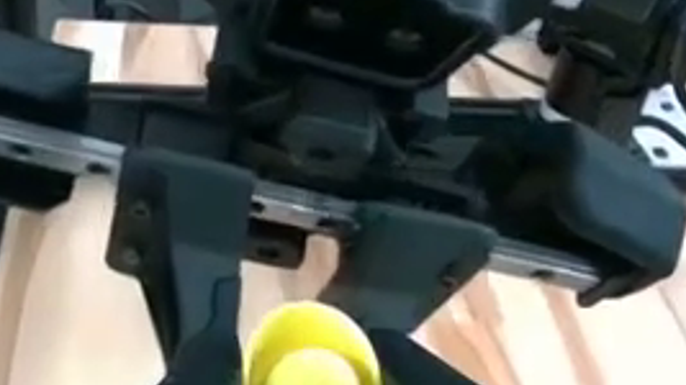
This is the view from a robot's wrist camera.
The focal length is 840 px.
What distance is the spot at pixel (253,288) from the camera at? Answer in a sentence.

The camera is 44.5 cm from the spot at pixel (253,288).

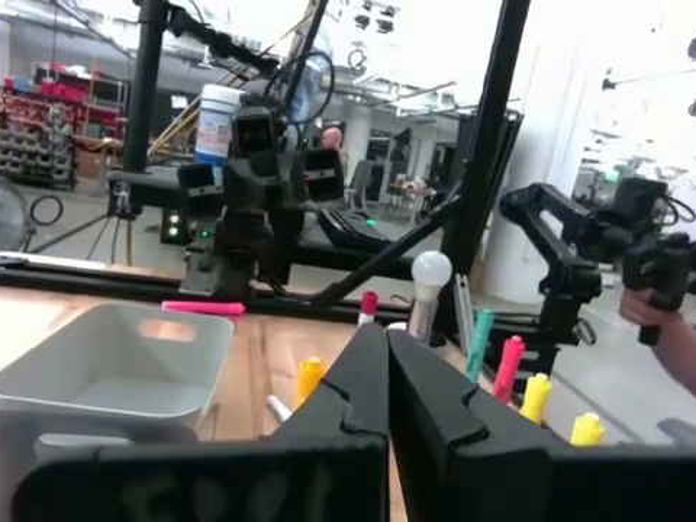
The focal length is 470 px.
What distance is the spot at pixel (667,87) from the camera at? Answer in a sentence.

The camera is 374.6 cm from the spot at pixel (667,87).

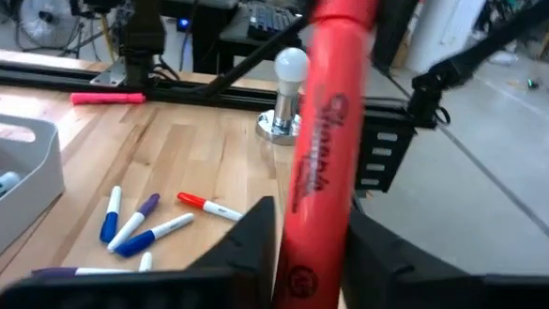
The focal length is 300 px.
What distance is the spot at pixel (540,136) from the camera at? Answer in a sentence.

The camera is 281.1 cm from the spot at pixel (540,136).

